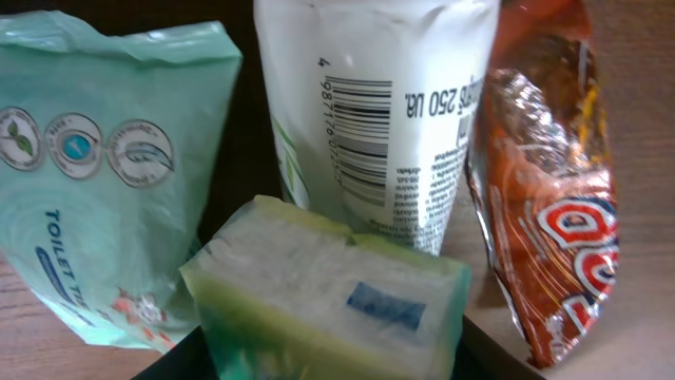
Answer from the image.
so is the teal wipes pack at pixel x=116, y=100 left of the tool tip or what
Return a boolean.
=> True
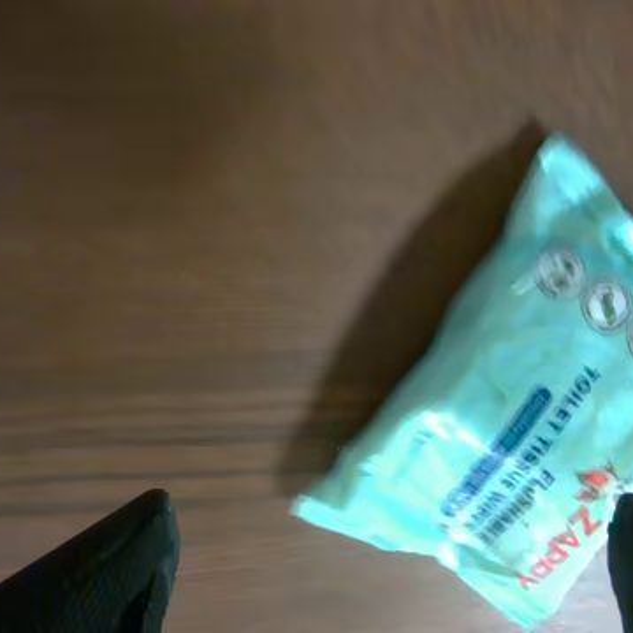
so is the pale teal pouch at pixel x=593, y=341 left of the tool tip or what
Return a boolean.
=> False
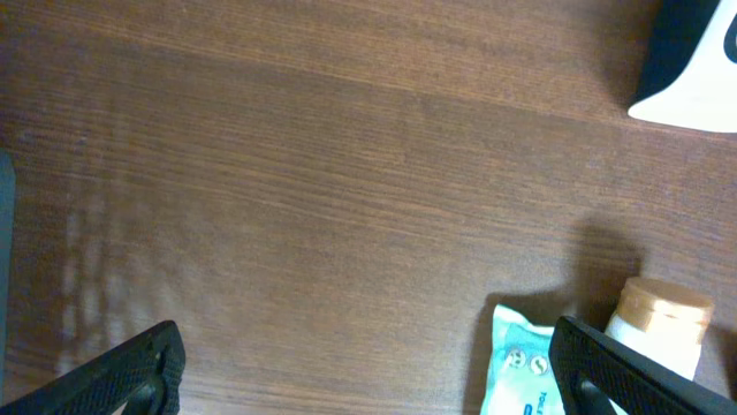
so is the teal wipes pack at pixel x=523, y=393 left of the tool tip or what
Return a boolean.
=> False
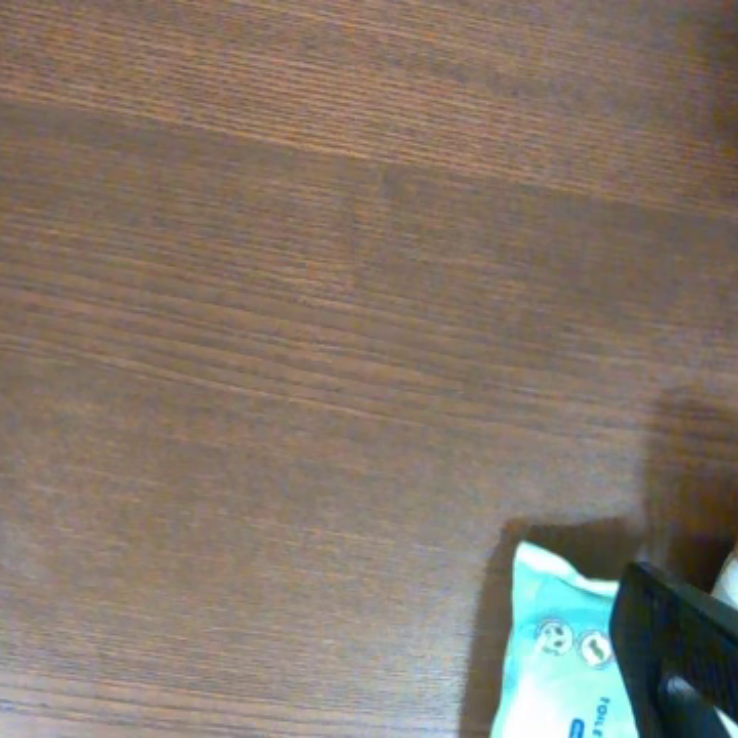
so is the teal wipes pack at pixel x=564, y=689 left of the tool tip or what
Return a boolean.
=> False
